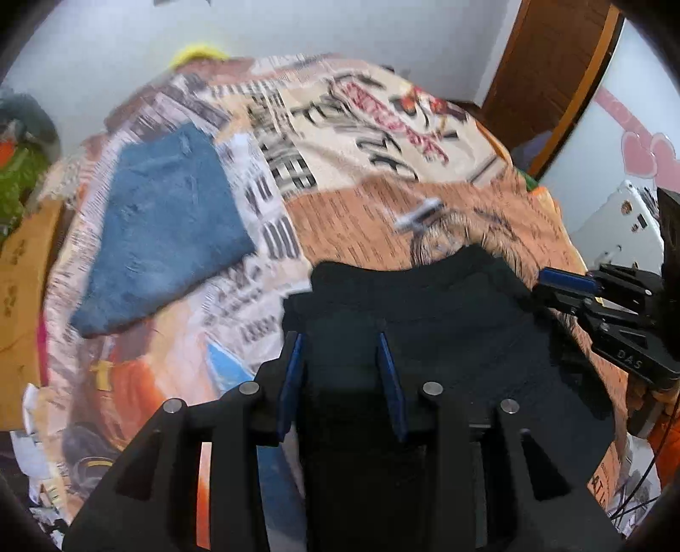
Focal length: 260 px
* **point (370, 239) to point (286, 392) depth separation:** 17.3 centimeters.
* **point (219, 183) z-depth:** 27.8 centimeters.
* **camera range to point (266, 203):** 26.6 centimeters.
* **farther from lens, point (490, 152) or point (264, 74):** Point (264, 74).
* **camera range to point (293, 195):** 26.0 centimeters.
